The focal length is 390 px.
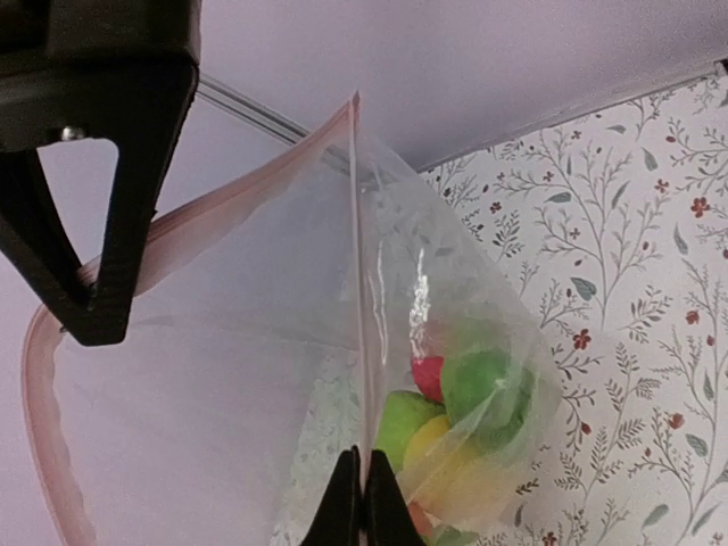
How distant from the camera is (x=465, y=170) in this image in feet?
1.738

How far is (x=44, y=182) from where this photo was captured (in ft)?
0.283

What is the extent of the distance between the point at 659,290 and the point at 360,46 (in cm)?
45.3

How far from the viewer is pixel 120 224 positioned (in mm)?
80

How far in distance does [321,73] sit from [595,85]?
15.30 inches

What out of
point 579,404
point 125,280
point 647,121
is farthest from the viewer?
point 647,121

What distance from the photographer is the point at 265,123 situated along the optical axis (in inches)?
25.70

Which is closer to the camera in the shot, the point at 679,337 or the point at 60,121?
the point at 60,121

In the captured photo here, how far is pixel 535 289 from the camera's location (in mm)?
368

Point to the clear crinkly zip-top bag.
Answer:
(228, 377)

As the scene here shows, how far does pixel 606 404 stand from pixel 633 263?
0.125 metres

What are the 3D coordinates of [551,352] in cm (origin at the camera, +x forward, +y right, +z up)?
(32.7, 17.7, -7.8)

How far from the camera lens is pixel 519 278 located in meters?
0.390

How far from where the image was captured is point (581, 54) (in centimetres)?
36.4

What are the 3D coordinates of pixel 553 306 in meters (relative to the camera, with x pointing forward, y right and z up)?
(0.343, 0.186, -0.037)

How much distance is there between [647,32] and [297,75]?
49.1 centimetres

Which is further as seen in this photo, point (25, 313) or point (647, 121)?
point (25, 313)

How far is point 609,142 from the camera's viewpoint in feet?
1.125
